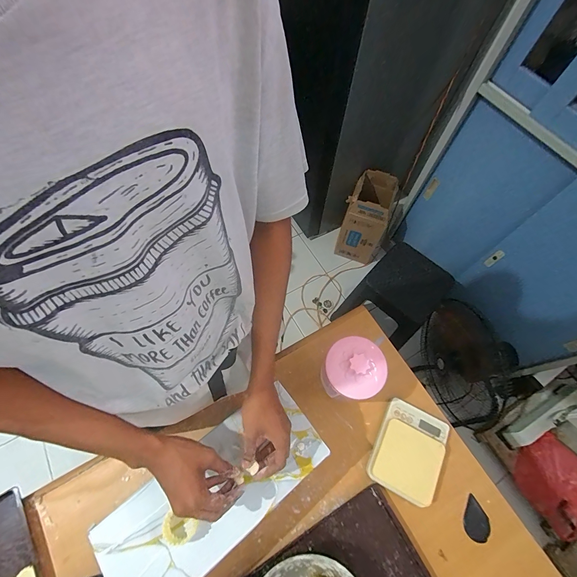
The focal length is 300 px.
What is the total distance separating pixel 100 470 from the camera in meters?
0.625

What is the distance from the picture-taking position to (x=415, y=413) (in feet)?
2.221

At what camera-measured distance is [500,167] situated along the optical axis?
102.1 centimetres

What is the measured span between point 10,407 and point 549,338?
1.539 meters

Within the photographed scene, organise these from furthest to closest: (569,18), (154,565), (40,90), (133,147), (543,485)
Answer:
(543,485)
(569,18)
(154,565)
(133,147)
(40,90)

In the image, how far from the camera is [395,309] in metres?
1.145

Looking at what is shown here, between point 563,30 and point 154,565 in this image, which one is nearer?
point 154,565

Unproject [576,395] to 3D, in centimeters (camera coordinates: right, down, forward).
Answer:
(129.9, 48.2, 135.4)

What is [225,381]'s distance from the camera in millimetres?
506

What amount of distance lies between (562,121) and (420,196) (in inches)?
21.84

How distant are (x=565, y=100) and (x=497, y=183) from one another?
0.305m

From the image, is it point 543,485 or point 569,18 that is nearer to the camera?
point 569,18

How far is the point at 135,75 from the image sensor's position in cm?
16.8

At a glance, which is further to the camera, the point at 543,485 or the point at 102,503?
the point at 543,485

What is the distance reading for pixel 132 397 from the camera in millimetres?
387

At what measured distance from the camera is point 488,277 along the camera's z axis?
4.036 feet

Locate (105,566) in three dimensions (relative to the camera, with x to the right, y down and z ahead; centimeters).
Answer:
(-27.5, 41.8, 45.2)

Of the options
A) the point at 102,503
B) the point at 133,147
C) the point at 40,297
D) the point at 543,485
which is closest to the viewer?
the point at 133,147

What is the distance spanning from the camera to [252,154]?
290 mm

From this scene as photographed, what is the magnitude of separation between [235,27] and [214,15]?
19 mm

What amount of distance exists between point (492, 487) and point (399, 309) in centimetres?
61.1

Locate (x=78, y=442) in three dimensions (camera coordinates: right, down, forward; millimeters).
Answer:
(-259, 191, 371)

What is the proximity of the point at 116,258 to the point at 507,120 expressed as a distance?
45.75 inches
